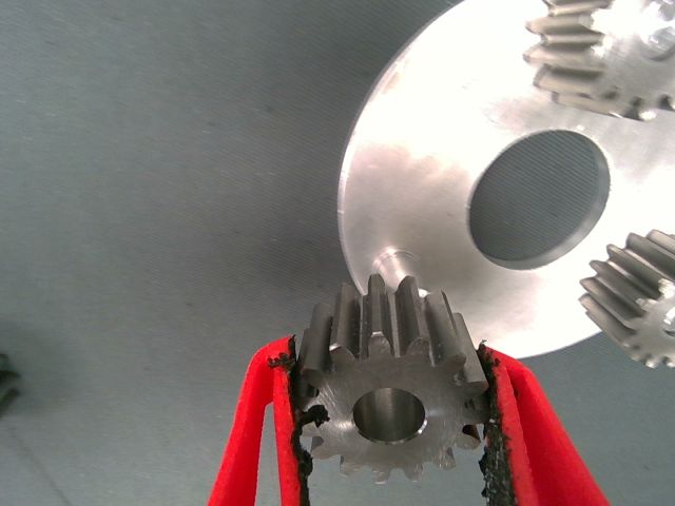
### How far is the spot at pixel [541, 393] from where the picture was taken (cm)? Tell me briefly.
About 7.6 cm.

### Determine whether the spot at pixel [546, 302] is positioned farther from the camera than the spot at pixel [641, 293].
Yep.

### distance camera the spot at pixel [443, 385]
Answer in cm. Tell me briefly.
About 8.0 cm from the camera.

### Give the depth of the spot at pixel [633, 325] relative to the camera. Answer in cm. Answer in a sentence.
That's 13.6 cm.

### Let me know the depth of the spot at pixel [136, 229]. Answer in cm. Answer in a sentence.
The camera is 14.5 cm from the spot at pixel [136, 229].

